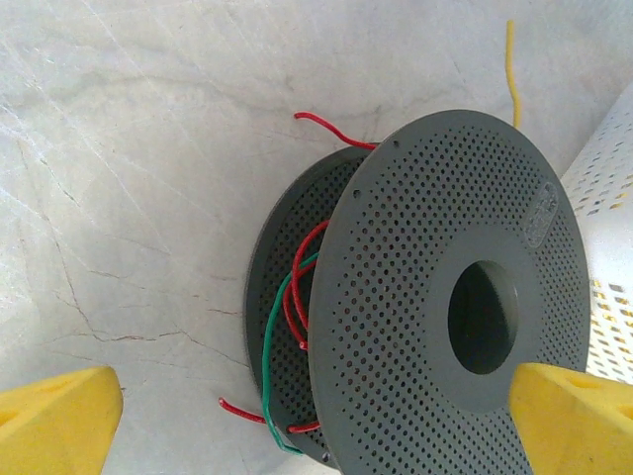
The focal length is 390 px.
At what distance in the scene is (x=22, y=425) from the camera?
65mm

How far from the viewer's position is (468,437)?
0.573 ft

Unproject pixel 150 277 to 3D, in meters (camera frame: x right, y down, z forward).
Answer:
(-0.072, 0.017, 0.174)

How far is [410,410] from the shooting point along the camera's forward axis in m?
0.156

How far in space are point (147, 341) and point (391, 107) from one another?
196mm

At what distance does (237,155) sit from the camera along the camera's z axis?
197 mm

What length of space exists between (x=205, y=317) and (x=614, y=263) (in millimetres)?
233

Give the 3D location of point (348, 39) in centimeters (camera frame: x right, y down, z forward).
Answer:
(2.3, -12.1, 23.4)

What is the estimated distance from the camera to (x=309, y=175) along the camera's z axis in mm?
213

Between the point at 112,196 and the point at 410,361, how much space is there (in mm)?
144

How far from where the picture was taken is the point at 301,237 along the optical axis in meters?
0.208

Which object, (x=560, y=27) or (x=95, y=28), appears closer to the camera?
(x=95, y=28)

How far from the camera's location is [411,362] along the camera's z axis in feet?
0.517

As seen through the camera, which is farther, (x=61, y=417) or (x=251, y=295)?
(x=251, y=295)

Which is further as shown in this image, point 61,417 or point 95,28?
point 95,28

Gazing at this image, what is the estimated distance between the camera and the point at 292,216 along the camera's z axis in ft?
0.677

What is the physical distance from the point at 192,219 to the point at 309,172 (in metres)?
0.068

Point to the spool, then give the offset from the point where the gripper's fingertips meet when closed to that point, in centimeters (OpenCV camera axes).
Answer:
[435, 297], offset (5.3, -1.0, 7.4)
